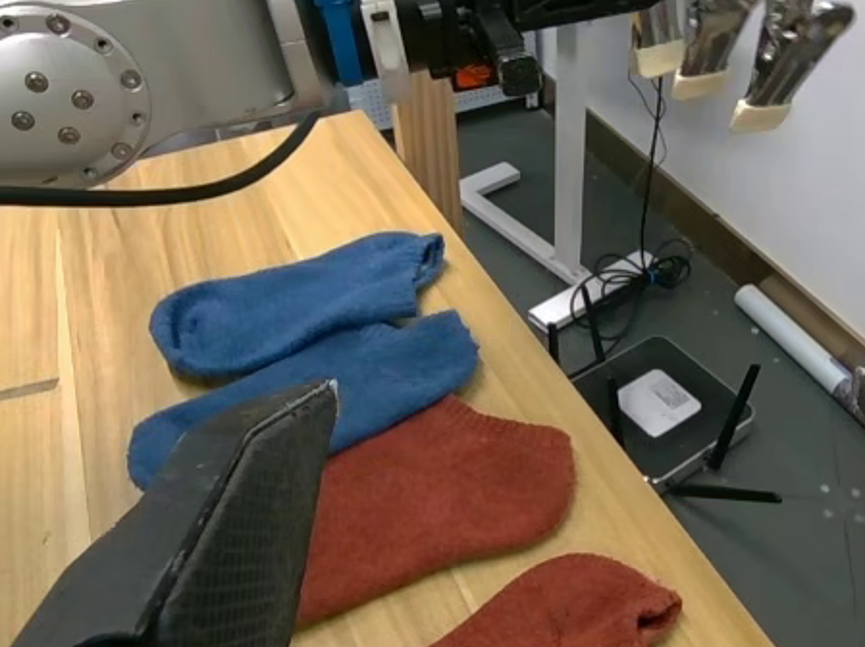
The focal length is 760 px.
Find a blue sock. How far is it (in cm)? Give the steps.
Pixel: (230, 326)
Edges: (159, 346), (441, 267)
Apparent size = √((441 − 159)² + (346 − 267)²) = 293 px
True size ≈ 16.7 cm
Distance = focal length × true size / apparent size = 760 × 16.7 / 293 = 43.3 cm
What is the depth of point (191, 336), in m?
0.43
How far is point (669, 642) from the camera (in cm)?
30.0
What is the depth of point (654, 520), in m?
0.34
